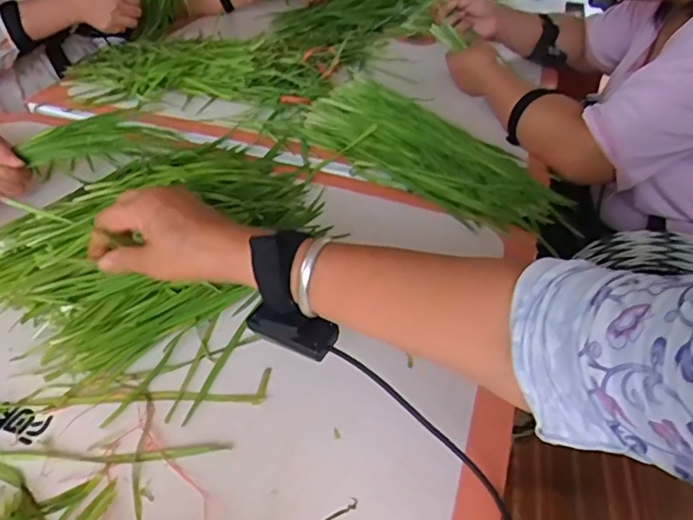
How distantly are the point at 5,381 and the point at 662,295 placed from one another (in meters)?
0.489

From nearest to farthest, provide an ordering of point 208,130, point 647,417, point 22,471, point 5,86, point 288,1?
point 647,417, point 22,471, point 208,130, point 5,86, point 288,1

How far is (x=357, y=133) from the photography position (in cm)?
79.2

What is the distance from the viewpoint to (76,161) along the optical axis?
2.416ft

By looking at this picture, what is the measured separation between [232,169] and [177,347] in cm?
24.0

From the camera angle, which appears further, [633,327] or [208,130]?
[208,130]

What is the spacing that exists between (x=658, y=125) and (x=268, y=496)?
2.456 feet

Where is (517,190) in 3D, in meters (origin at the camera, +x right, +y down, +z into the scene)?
(0.229, -0.092, 0.761)

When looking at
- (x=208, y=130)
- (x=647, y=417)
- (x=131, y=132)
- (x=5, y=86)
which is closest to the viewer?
(x=647, y=417)

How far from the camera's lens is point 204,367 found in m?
0.493

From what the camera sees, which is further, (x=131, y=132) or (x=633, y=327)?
(x=131, y=132)

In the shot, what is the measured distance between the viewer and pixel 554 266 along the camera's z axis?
0.342m

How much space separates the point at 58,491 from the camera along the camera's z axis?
395 mm

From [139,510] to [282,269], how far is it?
0.198 m

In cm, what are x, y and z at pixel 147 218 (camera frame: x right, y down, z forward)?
(-14.8, -3.0, 42.2)

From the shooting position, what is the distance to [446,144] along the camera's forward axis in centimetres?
77.3

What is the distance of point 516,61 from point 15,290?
107.3cm

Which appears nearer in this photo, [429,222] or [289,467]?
[289,467]

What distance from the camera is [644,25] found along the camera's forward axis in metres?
1.023

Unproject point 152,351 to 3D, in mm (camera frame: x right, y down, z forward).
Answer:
(-174, 82, 503)

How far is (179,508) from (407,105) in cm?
60.2

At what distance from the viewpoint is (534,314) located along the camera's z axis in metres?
0.321

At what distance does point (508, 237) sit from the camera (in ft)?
2.285
